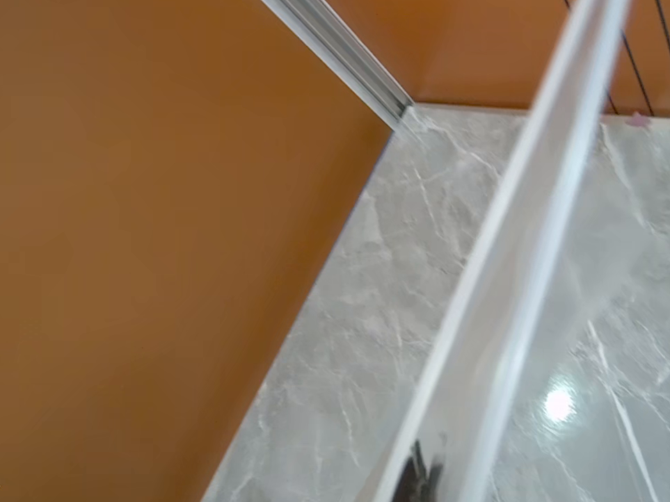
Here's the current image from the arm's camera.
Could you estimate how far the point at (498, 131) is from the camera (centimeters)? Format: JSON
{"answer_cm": 52.4}
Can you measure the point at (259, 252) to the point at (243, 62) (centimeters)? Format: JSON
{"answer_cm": 22.3}
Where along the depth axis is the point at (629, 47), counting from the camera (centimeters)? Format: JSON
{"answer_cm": 35.3}
